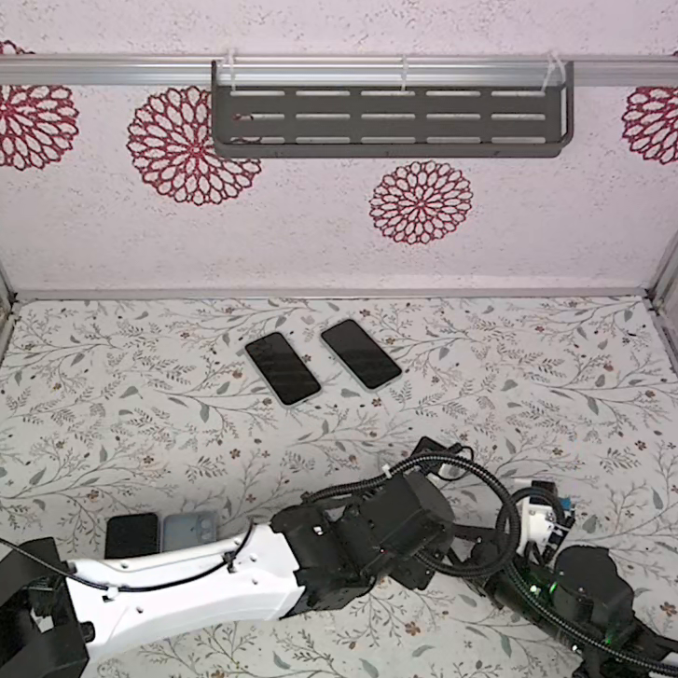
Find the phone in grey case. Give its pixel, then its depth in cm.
(289, 377), 111.9 cm
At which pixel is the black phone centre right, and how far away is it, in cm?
(360, 352), 114.6 cm
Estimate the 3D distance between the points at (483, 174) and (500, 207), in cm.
7.8
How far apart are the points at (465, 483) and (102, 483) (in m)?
0.527
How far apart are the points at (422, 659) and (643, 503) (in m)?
0.397
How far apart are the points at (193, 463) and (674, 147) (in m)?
0.875
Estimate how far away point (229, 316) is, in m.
1.206
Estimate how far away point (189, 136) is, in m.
1.039
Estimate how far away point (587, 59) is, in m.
0.947
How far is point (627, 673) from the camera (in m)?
0.634
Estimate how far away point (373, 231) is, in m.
1.190
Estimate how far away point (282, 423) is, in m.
1.066
